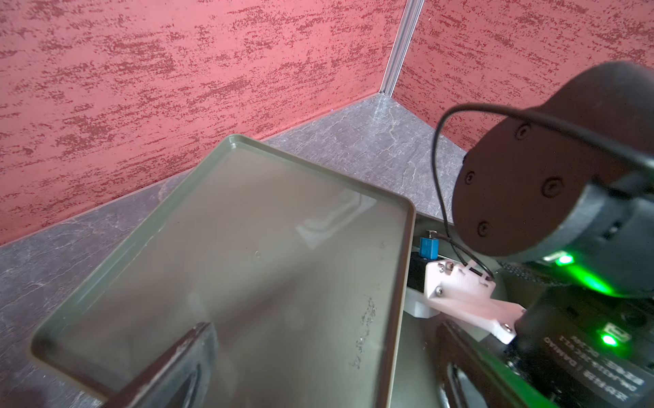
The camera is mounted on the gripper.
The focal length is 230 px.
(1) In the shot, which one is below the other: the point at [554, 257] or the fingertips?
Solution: the fingertips
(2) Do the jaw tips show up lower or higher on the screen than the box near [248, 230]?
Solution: lower
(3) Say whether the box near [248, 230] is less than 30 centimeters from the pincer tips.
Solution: yes
